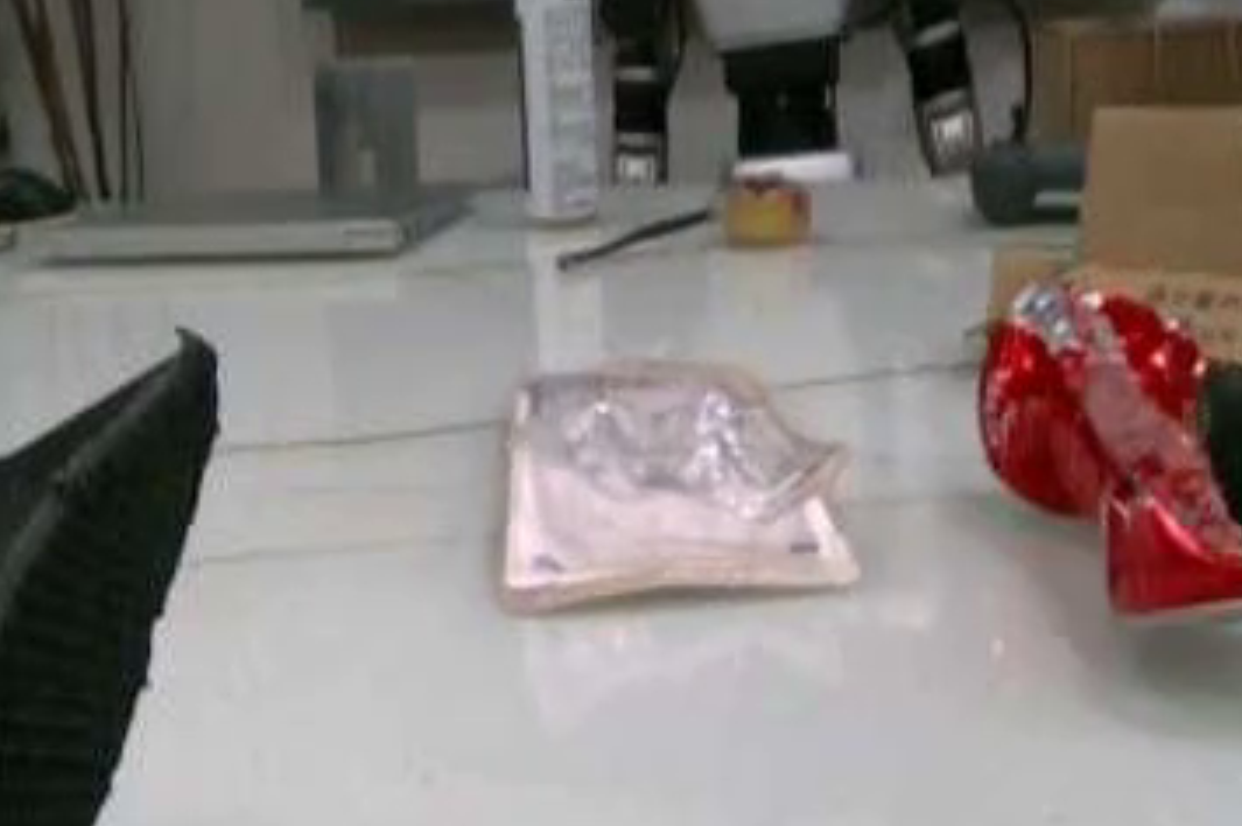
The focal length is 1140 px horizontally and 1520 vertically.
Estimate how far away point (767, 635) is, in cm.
31.7
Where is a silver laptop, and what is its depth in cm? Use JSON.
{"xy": [232, 225], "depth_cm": 80.8}
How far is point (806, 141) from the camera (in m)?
1.053
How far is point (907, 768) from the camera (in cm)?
26.2
